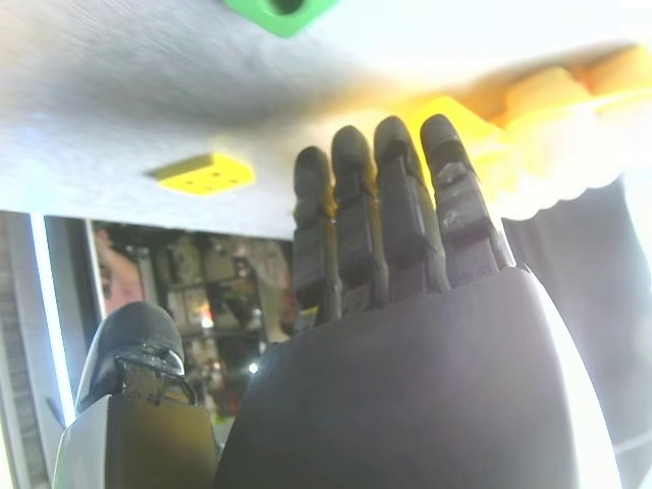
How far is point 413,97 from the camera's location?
0.538ft

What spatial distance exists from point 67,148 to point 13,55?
5.9cm

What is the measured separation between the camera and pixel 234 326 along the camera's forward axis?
1.226 meters

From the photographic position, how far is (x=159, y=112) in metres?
0.131

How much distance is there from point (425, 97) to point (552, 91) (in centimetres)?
5.9

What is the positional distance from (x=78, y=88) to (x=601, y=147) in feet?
0.741

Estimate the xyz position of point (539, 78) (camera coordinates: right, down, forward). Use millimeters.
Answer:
(93, -89, 163)

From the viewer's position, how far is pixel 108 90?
0.112m

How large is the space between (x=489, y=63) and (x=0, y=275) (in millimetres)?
424

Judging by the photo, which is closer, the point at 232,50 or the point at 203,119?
the point at 232,50

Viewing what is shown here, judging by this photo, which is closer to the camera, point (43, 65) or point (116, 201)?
point (43, 65)

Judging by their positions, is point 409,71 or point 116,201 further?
point 116,201

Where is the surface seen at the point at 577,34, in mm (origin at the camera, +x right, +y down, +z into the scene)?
(97, -97, 140)

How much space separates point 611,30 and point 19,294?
48.2cm

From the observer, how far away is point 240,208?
0.959 ft

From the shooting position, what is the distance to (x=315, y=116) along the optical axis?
0.162 meters

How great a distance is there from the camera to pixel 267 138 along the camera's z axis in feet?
0.566

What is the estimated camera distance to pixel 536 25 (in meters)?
0.130

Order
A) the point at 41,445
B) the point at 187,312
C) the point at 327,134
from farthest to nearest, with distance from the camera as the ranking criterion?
the point at 187,312 > the point at 41,445 > the point at 327,134

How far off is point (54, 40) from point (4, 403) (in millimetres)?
357

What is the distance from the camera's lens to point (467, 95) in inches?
6.81

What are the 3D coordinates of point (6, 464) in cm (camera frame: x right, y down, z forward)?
(-30.6, 18.2, 28.7)

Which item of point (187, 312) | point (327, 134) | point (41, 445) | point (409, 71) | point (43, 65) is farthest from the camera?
point (187, 312)
